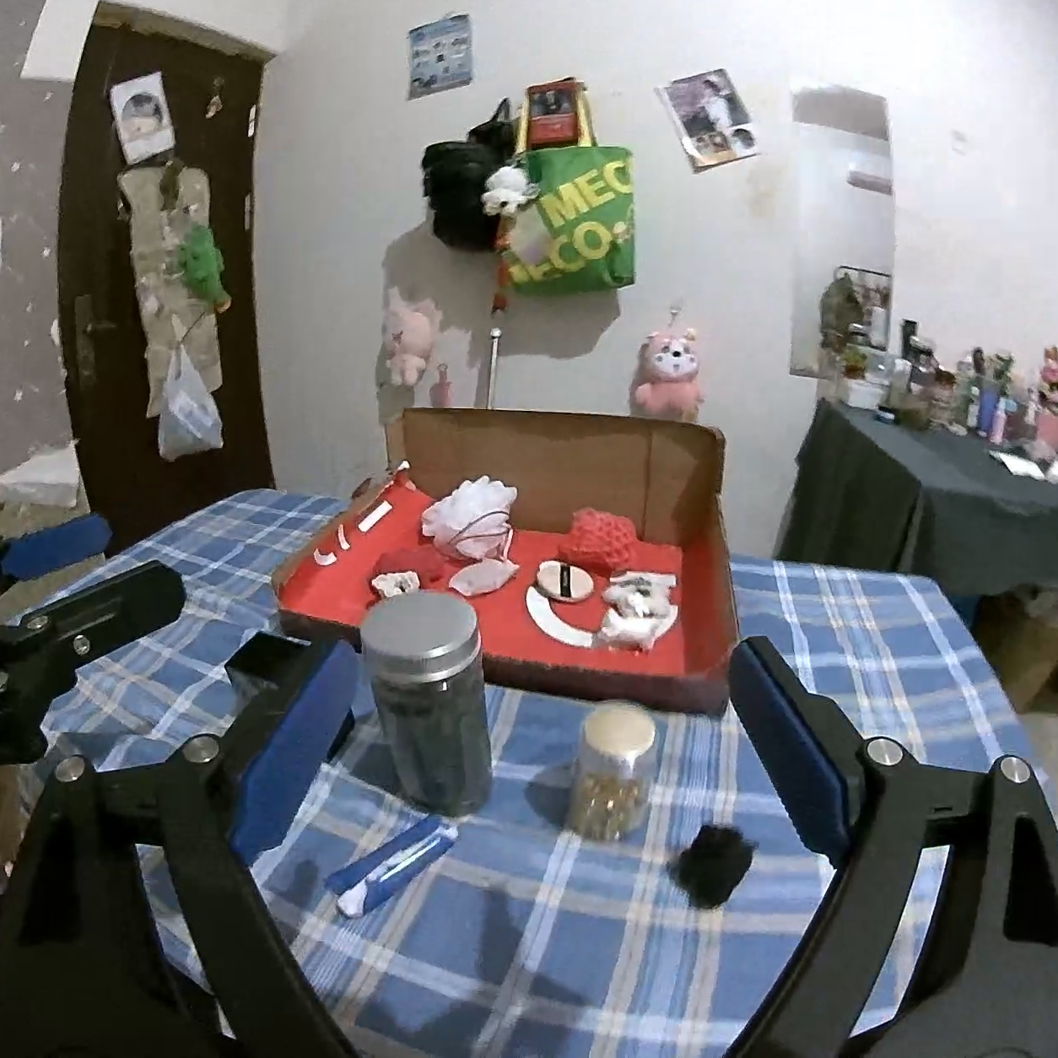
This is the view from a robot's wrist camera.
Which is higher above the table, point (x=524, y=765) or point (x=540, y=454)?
Point (x=540, y=454).
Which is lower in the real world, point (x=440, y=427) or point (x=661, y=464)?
Point (x=661, y=464).
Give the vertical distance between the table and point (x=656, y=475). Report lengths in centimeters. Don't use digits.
Eight centimetres.
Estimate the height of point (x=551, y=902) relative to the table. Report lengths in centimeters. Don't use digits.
Zero centimetres.
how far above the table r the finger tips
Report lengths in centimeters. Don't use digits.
Nineteen centimetres.
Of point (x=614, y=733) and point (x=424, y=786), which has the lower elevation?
Point (x=424, y=786).
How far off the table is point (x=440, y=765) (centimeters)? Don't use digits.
Five centimetres.
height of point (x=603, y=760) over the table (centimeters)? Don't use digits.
Seven centimetres.
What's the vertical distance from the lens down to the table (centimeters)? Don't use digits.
Twenty-seven centimetres.
